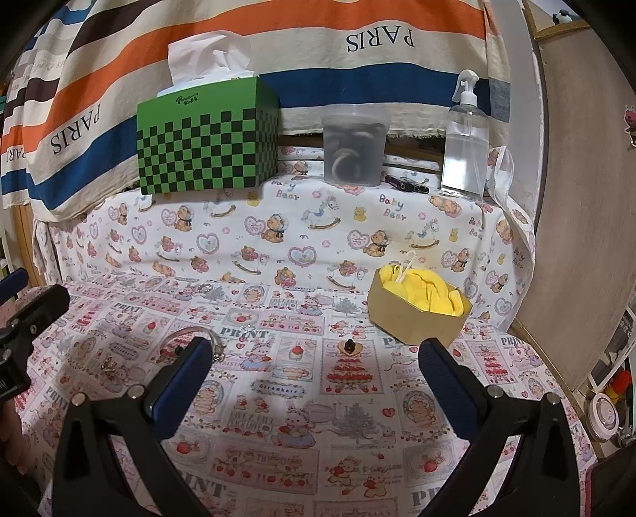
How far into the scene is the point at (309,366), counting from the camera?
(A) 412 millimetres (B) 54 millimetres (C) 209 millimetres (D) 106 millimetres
C
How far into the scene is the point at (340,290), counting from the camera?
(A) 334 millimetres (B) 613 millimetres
A
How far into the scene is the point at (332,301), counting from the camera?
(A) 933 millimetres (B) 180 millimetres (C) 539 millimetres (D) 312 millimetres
D
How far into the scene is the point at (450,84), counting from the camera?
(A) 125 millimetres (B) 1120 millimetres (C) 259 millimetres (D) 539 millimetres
C
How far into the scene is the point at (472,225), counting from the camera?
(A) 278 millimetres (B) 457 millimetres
A
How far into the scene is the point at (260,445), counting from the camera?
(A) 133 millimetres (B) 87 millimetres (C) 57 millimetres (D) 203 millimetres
A
